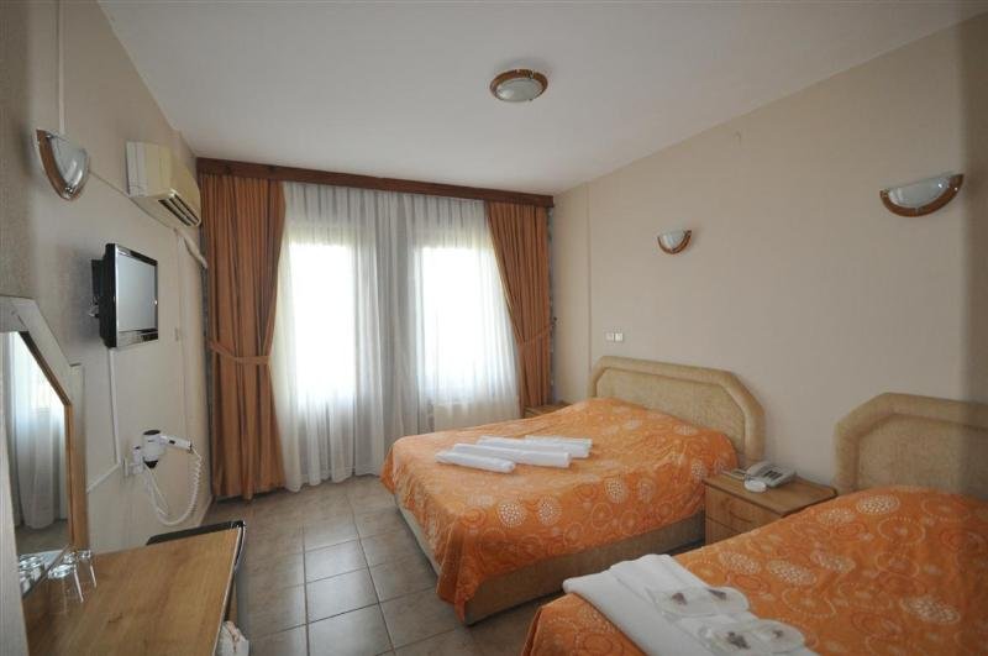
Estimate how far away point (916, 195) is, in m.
1.887
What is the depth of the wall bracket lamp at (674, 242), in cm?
319.6
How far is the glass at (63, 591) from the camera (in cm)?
102.8
